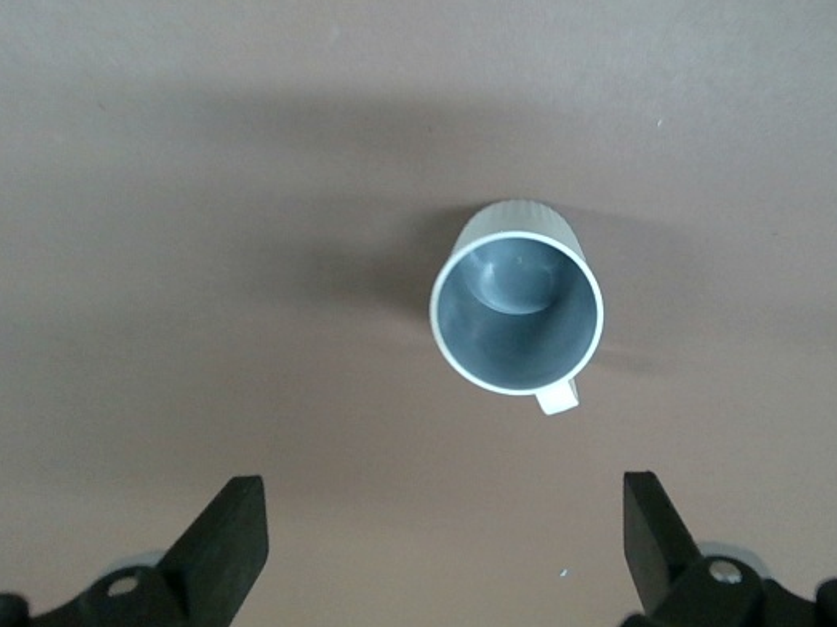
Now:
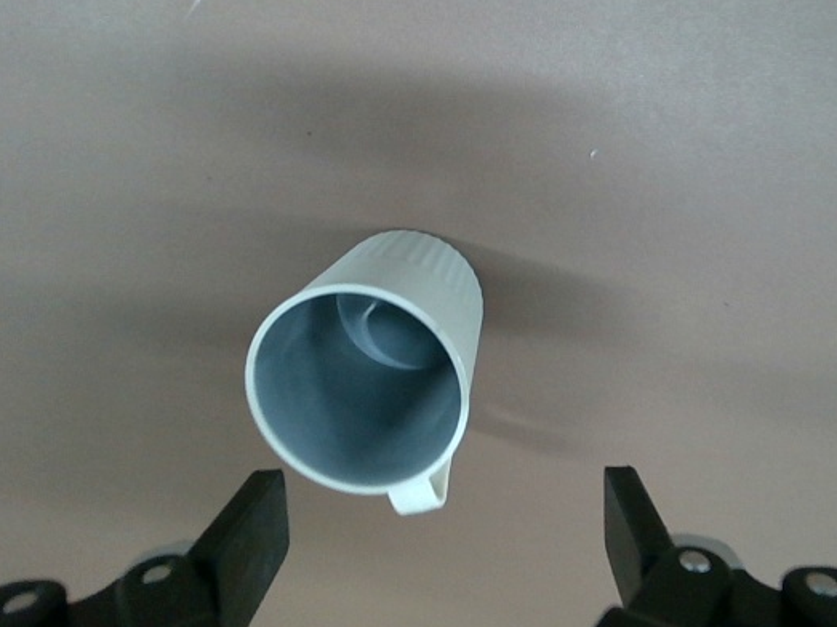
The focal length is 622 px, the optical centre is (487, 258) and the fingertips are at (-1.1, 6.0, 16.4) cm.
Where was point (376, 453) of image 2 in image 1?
[523, 368]
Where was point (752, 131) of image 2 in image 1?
[785, 93]
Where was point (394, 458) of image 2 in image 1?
[537, 370]
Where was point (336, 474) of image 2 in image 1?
[500, 383]
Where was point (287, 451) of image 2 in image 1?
[466, 372]
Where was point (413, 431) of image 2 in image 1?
[547, 350]
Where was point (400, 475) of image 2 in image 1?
[545, 381]
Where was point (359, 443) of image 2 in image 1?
[510, 363]
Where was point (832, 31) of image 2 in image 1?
out of view
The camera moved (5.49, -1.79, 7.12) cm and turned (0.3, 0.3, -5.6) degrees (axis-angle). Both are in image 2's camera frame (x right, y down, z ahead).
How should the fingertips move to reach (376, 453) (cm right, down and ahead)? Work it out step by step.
In image 1: (523, 368)
Lens distortion: small
Corrected for the turn = (523, 368) rotated by (-0.3, -0.3, 5.6) degrees = (509, 374)
Parallax in x = 509 − 376 = 133 px
Pixels from centre = 509 − 487 = 22 px
Depth = (focal length × move right − pixels from centre × move ahead) / parallax = (622 × 5.49 − 22 × 7.12) / 133 = (3414.78 − 156.64) / 133 = 3258.14 / 133 = 24.5 cm
Right of the camera = (x − centre x) × depth / focal length = (376 − 487) × 24.5 / 622 = -4.4 cm
Down from the camera = (y − centre y) × depth / focal length = (453 − 258) × 24.5 / 622 = 7.7 cm
Offset = (right, down, depth) − fingertips = (-4.4, 7.7, 24.5) − (-1.1, 6.0, 16.4) = (-3.3, 1.7, 8.1) cm
Would closing now pinch that exact spot? no
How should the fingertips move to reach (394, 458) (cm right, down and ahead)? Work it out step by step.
In image 1: (537, 370)
Lens distortion: small
Corrected for the turn = (537, 370) rotated by (-0.3, -0.3, 5.6) degrees = (522, 378)
Parallax in x = 522 − 394 = 128 px
Pixels from centre = 522 − 487 = 35 px
Depth = (focal length × move right − pixels from centre × move ahead) / parallax = (622 × 5.49 − 35 × 7.12) / 128 = (3414.78 − 249.2) / 128 = 3165.58 / 128 = 24.7 cm
Right of the camera = (x − centre x) × depth / focal length = (394 − 487) × 24.7 / 622 = -3.7 cm
Down from the camera = (y − centre y) × depth / focal length = (458 − 258) × 24.7 / 622 = 7.9 cm
Offset = (right, down, depth) − fingertips = (-3.7, 7.9, 24.7) − (-1.1, 6.0, 16.4) = (-2.6, 1.9, 8.3) cm
Would closing now pinch that exact spot? no
